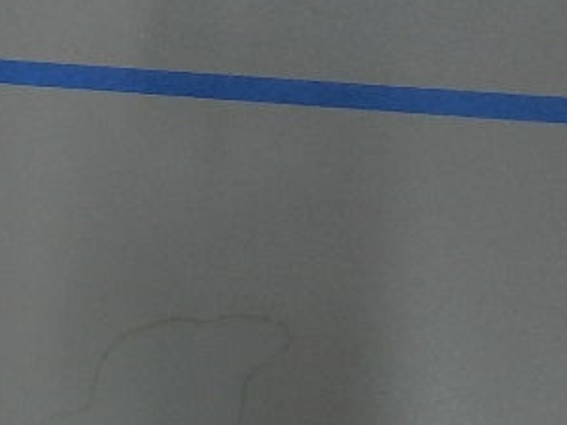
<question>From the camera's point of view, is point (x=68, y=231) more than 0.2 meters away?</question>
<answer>Yes</answer>
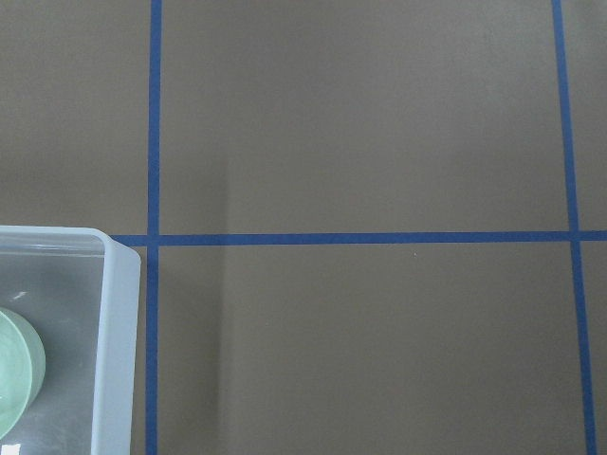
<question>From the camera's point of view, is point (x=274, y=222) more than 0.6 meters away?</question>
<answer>No</answer>
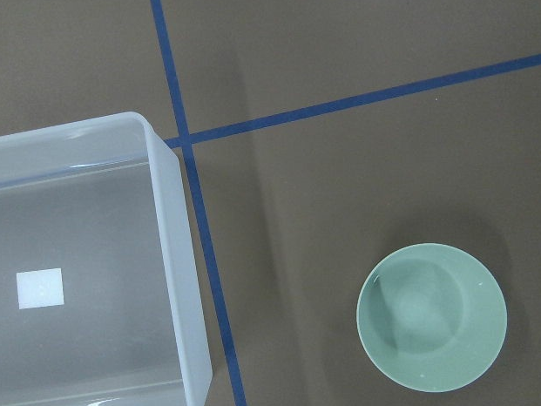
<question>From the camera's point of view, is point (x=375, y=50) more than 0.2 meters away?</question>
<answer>Yes</answer>
